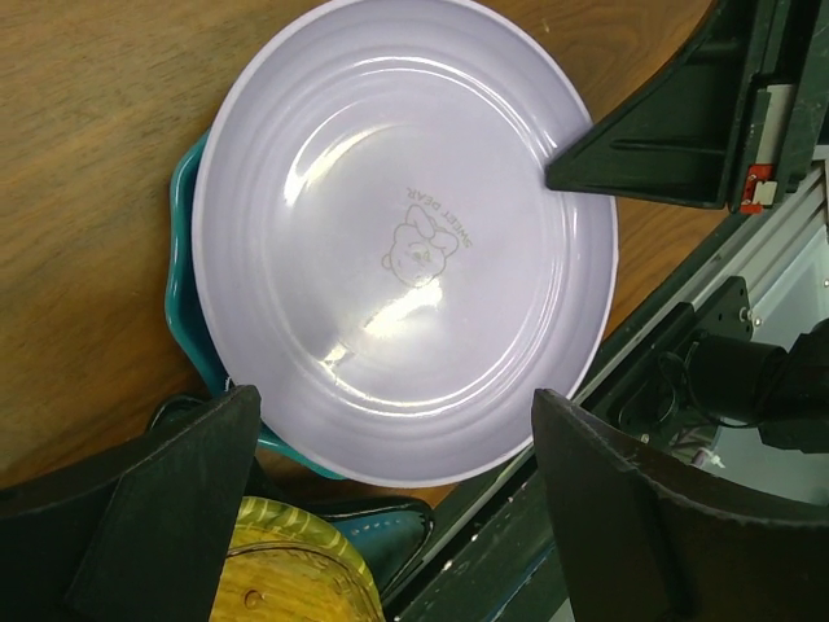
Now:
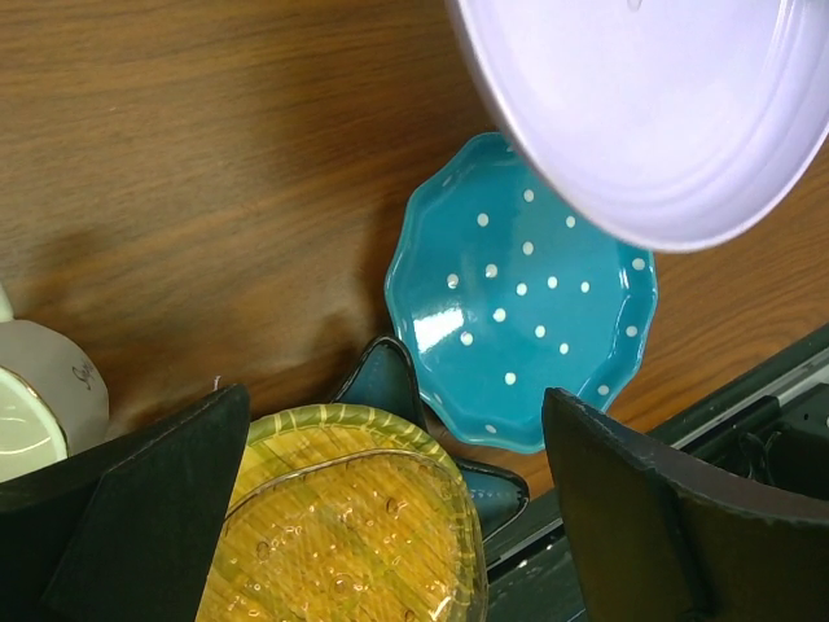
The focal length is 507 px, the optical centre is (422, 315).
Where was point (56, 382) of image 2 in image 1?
out of view
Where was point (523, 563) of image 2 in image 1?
[448, 564]
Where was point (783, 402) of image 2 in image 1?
[697, 307]
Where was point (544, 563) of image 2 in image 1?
[472, 555]
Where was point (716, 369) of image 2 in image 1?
[629, 290]
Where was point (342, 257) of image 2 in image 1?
[99, 277]
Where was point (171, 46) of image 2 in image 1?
out of view
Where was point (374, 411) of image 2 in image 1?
hidden
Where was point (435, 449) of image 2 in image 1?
[293, 517]
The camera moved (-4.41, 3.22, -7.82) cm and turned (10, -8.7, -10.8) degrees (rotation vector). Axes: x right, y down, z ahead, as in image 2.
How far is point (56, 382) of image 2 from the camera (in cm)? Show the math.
Same point in image 1: out of view, so can't triangulate
Depth by eye ≈ 15.3 cm
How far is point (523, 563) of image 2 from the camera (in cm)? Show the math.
Same point in image 1: (448, 564)
Lens distortion: small
Corrected for the turn = (448, 564) rotated by (-10, 8.7, 10.8) degrees = (471, 698)
Shift in y = 698 - 563 = 135 px
Pixels from centre = 698 - 315 = 383 px
Depth = (focal length * move down - pixels from centre * move ahead) / shift = (507 * 3.22 - 383 * (-7.82)) / 135 = (1632.54 - (-2995.06)) / 135 = 4627.6 / 135 = 34.3 cm
